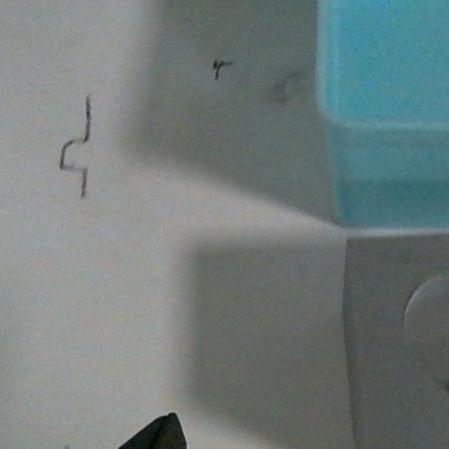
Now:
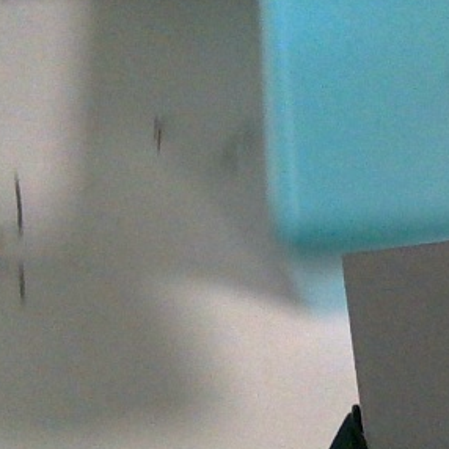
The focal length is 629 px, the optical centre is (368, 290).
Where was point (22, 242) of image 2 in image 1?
[88, 150]
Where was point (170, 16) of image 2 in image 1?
out of view
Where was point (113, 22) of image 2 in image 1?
out of view
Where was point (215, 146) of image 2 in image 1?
[266, 85]
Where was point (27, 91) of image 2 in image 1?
[105, 30]
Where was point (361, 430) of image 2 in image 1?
on the gripper
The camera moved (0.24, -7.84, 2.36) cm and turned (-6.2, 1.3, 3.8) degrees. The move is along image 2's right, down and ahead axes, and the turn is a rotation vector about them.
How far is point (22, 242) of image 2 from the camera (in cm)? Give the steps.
In image 1: (88, 150)
Lens distortion: small
Without the rotation = (88, 150) rotated by (6.2, -1.3, -3.8) degrees = (51, 95)
Parallax in y = 95 - 242 = -147 px
Pixels from centre = 95 - 290 = -195 px
Depth = (focal length * move down - pixels from centre * move ahead) / parallax = (629 * (-7.84) - (-195) * 2.36) / (-147) = (-4931.36 - (-460.2)) / (-147) = -4471.16 / (-147) = 30.4 cm
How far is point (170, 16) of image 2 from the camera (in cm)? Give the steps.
In image 1: out of view, so can't triangulate
Estimated depth: about 34.1 cm
